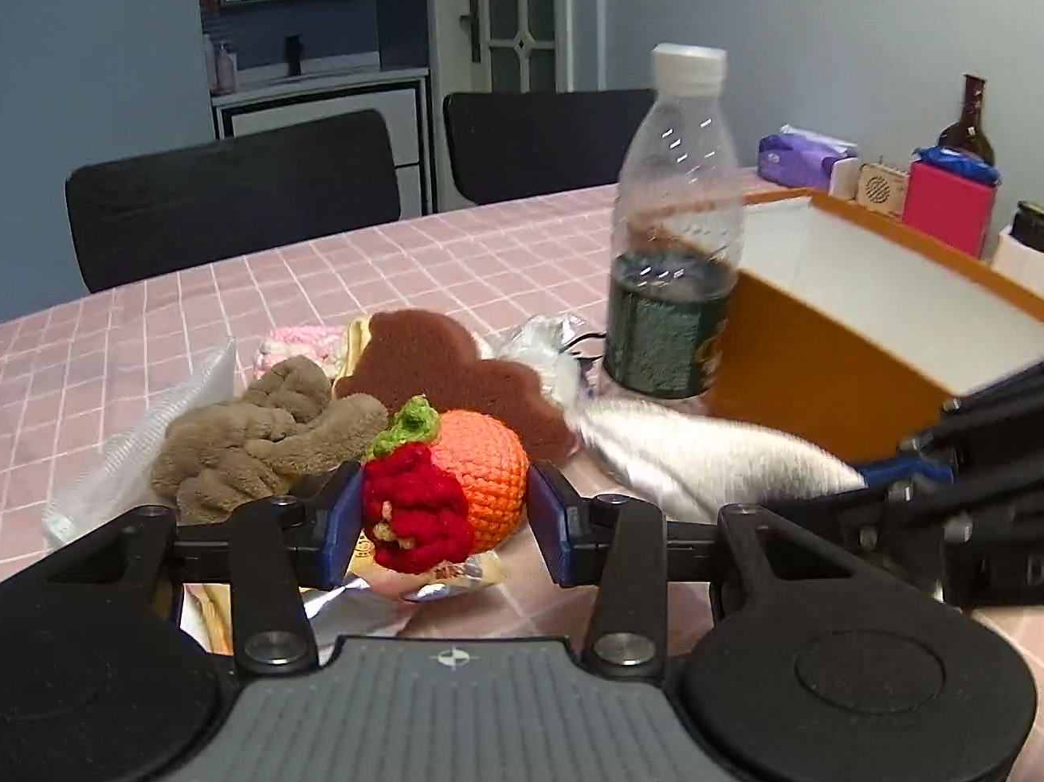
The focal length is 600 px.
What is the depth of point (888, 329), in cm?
39.0
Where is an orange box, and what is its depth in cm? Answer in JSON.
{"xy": [825, 376], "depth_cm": 24.3}
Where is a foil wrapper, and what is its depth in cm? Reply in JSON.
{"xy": [426, 587], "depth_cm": 24.4}
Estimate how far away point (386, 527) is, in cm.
13.4
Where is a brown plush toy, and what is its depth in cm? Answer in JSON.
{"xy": [267, 435], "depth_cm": 25.8}
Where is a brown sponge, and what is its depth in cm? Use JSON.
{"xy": [450, 372], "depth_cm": 29.1}
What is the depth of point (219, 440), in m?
0.244
